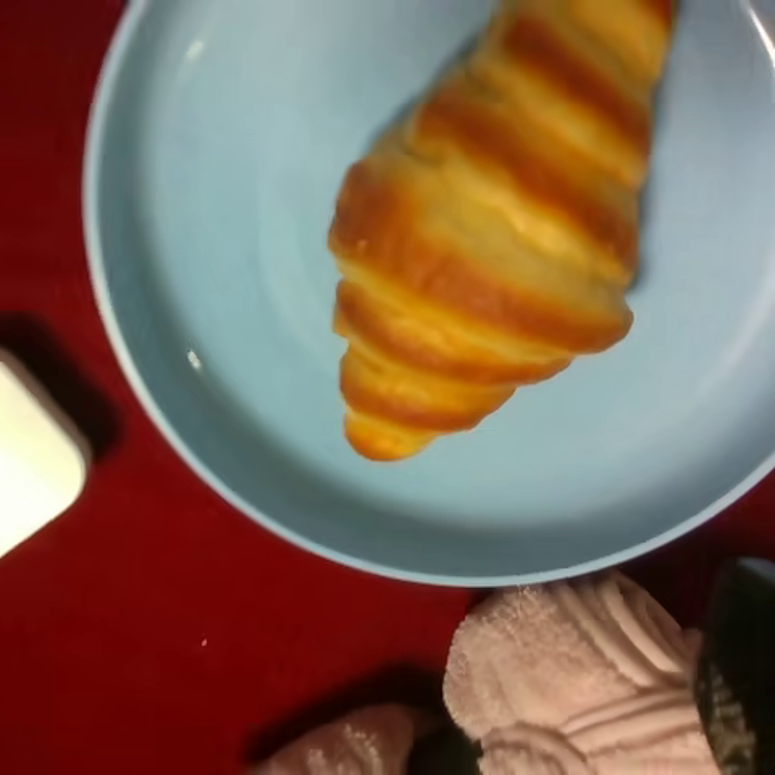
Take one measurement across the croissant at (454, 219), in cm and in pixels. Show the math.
Real size ≈ 7.0 cm
Opposite edges: (338, 204), (637, 245)
Size in the image = √((637 − 338)² + (245 − 204)²) = 302 px
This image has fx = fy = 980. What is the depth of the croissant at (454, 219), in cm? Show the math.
Distance = focal length × real size ÷ size in the image = 980 × 7.0 ÷ 302 = 22.7 cm
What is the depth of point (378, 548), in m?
0.29
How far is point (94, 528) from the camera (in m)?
0.34
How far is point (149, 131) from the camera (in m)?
0.28
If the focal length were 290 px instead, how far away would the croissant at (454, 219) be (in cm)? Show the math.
Distance = focal length × real size ÷ size in the image = 290 × 7.0 ÷ 302 = 6.7 cm
